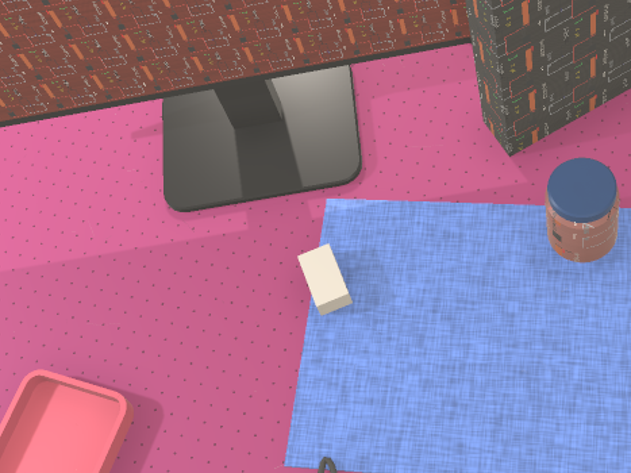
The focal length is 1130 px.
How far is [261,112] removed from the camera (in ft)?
4.06

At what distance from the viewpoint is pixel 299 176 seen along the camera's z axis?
121.7 cm

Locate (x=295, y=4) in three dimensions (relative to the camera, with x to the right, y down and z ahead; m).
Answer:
(-0.019, -0.218, 1.065)

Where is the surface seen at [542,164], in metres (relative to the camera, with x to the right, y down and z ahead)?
(0.238, -0.076, 1.173)

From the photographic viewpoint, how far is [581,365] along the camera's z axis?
1.06 m

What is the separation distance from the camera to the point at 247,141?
1251 mm

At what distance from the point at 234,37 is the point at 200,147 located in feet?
0.63

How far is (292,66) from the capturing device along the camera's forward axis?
1.15m

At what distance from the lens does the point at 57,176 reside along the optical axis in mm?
1295

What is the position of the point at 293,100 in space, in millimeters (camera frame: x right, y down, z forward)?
(-24, -152, 1263)

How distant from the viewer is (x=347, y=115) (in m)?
1.24

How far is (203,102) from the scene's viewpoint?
128.8 cm

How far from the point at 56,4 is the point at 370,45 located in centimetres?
30.3

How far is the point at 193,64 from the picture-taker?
44.71 inches
